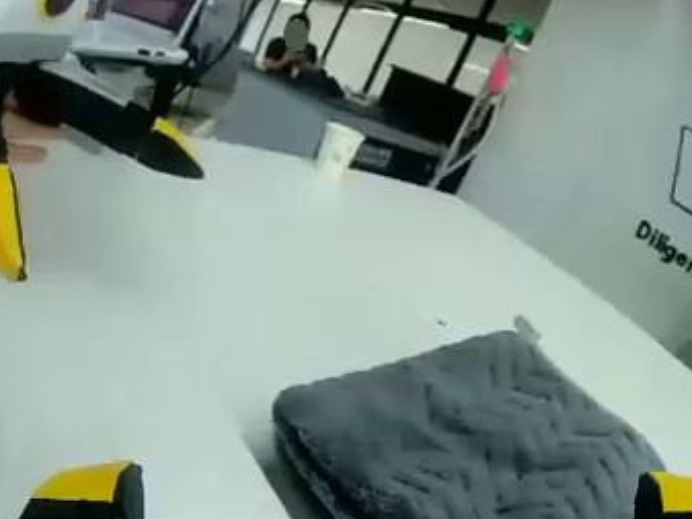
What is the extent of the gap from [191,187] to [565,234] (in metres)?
2.44

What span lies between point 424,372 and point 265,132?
8.380 feet

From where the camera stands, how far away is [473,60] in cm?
347.5

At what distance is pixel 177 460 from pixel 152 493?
0.02 metres

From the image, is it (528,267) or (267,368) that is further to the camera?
(528,267)

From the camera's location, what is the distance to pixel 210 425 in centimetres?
19.9

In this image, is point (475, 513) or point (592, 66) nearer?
point (475, 513)

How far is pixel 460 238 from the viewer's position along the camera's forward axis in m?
0.73

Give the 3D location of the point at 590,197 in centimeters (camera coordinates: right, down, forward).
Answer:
(143.9, -38.1, 227.1)

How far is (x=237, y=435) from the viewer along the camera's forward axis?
200mm

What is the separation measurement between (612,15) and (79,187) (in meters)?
2.89

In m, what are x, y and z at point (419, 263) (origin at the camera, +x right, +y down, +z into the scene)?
(0.091, 0.005, 0.529)

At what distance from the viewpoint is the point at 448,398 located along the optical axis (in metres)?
0.21

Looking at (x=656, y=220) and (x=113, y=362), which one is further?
(x=656, y=220)

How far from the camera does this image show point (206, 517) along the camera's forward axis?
15.2cm

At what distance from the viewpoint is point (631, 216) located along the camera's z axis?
2.11 metres

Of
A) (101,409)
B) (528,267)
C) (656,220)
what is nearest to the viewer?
(101,409)

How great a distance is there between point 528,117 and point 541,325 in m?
2.36

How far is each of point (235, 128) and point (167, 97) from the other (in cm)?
235.2

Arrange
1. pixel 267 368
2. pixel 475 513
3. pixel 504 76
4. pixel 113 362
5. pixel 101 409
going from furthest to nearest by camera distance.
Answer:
pixel 504 76, pixel 267 368, pixel 113 362, pixel 101 409, pixel 475 513

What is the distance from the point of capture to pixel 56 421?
0.16 m

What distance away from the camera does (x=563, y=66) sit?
227.1cm

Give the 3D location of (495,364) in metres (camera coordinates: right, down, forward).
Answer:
(0.086, 0.060, 0.236)
